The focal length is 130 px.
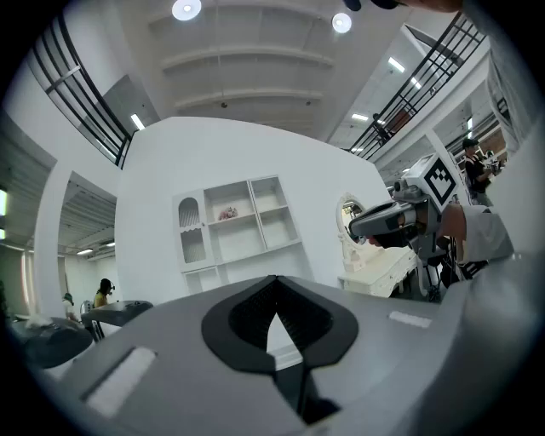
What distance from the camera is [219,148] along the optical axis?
1397mm

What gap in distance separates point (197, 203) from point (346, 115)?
18.040ft

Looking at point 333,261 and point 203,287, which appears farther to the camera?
point 333,261

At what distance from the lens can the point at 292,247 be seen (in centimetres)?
122.9

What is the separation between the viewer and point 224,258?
3.631 ft

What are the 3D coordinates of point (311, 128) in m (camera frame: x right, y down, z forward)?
(1.459, -3.473, 4.372)

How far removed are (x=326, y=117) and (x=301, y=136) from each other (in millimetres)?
3808

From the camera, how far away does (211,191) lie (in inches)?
41.89

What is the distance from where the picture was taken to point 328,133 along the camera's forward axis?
185.21 inches

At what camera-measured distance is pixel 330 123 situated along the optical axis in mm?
4239

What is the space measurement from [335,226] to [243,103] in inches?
163.02

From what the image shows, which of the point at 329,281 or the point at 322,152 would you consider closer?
the point at 329,281

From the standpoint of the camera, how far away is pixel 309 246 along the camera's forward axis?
49.23 inches

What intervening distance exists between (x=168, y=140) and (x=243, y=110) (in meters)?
2.926

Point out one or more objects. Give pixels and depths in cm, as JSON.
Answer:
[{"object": "hutch", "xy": [243, 226], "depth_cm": 120.7}]

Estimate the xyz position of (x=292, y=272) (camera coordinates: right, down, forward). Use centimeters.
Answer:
(17.6, 53.5, 116.6)

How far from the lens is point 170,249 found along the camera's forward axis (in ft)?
3.373

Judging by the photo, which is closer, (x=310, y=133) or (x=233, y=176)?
(x=233, y=176)
